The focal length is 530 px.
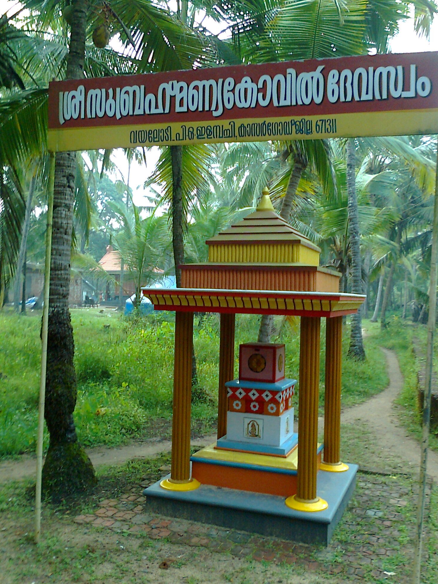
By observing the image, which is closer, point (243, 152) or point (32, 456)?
point (32, 456)

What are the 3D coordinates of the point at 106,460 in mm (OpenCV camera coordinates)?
(-1572, 2367, 7389)

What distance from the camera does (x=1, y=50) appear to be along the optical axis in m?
8.96

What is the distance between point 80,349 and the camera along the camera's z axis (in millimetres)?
13336

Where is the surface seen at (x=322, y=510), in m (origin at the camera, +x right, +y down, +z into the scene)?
(0.97, 2.04, 4.91)

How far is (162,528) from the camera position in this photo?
5.09 m

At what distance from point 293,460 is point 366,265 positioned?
1116 inches

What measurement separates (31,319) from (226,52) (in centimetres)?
1642

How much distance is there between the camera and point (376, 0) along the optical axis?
9385mm

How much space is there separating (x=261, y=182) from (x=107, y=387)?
12706mm

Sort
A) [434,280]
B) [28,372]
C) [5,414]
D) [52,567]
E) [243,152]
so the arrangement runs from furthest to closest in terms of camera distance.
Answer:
[243,152]
[28,372]
[5,414]
[52,567]
[434,280]

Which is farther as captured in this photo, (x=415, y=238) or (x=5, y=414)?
(x=415, y=238)

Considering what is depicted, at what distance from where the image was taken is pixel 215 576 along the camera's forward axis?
4281 millimetres

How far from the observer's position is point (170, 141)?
173 inches

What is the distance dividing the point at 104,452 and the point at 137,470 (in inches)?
47.8

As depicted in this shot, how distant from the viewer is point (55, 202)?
5888 mm

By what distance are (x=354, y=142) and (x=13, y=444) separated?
1199cm

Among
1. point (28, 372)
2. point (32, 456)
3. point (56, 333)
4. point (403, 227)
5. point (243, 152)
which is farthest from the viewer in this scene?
point (403, 227)

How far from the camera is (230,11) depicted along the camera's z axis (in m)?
9.49

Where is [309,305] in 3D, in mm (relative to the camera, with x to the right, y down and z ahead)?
(817, 117, 4724)

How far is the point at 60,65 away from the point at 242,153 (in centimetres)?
1600

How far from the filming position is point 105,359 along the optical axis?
12.3 metres

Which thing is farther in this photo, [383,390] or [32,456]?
[383,390]
